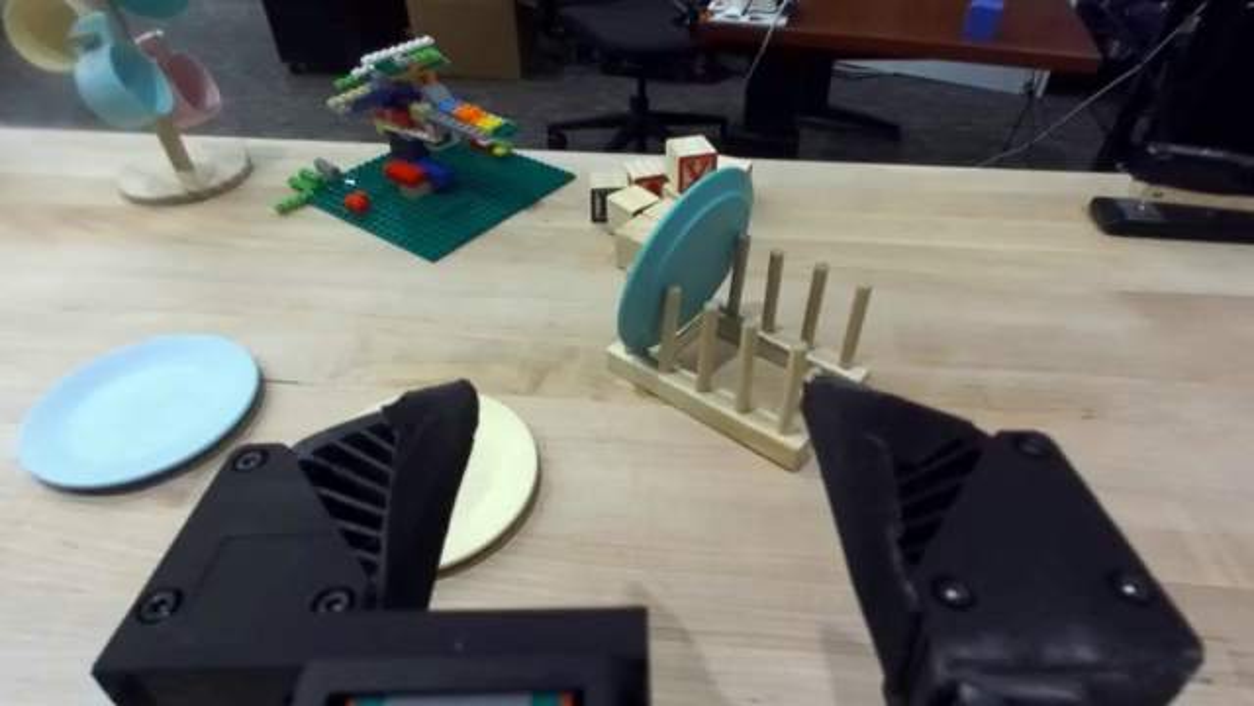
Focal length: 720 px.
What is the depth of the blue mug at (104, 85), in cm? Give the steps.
Real size ~ 5.5 cm
Edge pixels: (86, 104), (139, 51)
Size in pixels = sqrt((139 - 86)**2 + (104 - 51)**2) = 75 px
Distance from the camera = focal length * real size / size in pixels = 720 * 5.5 / 75 = 52.8 cm
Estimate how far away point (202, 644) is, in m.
0.102
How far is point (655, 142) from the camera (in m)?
2.569
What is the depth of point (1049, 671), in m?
0.097
